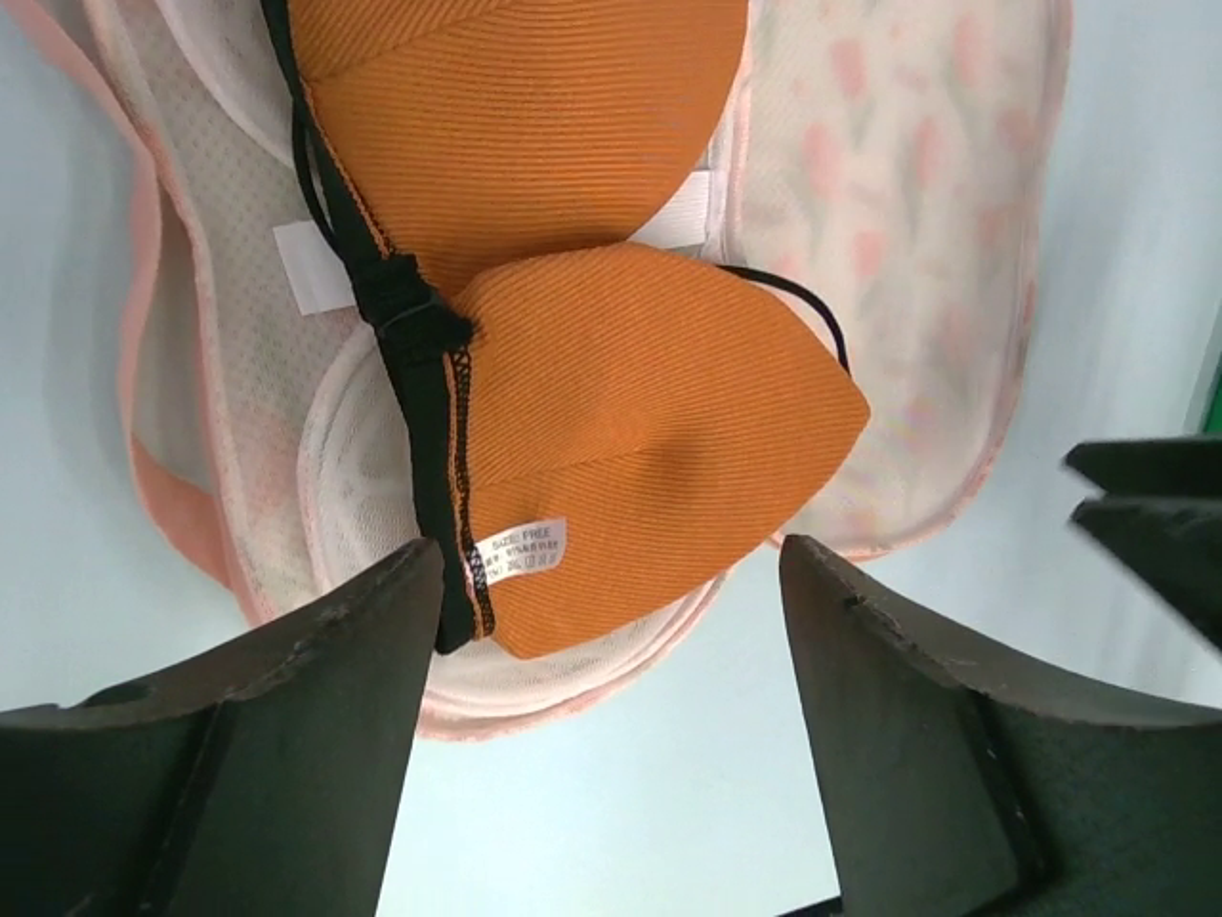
Straight-line distance, the bra located at column 611, row 423 to the white tag located at column 520, row 551: 4.3 cm.
From where the picture was taken, the thin black strap is about 18.5 cm away.
The camera sees the bra at a depth of 20.3 cm.
The estimate for the length of the white tag is 2.5 cm.
The white tag sits 20.3 cm from the camera.
